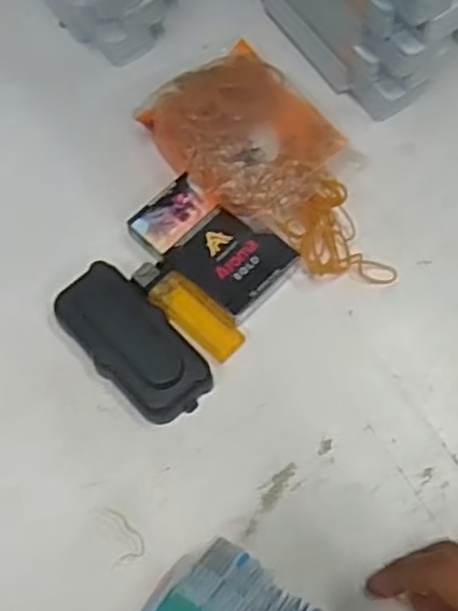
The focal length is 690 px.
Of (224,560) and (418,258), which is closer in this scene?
(224,560)

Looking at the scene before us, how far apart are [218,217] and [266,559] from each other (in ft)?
0.71

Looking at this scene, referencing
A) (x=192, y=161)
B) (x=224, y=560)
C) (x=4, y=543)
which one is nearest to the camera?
(x=224, y=560)

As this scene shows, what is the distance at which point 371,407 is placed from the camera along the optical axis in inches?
16.60

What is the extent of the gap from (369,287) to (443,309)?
0.164 ft

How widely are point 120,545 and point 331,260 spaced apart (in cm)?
22.4

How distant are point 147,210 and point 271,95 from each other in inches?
4.73

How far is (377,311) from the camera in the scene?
450mm

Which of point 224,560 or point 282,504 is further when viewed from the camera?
point 282,504

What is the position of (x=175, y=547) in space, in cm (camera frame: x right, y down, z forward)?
(-3.1, 14.0, 39.0)

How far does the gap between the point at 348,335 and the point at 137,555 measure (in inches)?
7.38

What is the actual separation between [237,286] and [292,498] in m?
0.14

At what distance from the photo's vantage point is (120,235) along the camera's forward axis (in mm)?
472

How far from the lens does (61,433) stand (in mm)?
418

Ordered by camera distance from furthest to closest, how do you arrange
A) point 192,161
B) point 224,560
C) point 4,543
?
point 192,161
point 4,543
point 224,560

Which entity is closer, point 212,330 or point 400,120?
point 212,330

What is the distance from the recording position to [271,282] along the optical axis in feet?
1.45

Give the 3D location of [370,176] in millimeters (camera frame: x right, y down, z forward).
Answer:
(96, -87, 481)

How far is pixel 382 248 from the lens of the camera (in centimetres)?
46.6

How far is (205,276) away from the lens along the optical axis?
0.44m

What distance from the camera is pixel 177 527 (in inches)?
15.51

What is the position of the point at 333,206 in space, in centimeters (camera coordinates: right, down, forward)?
(6.8, -6.4, 46.0)

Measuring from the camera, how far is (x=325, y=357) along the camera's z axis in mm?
436
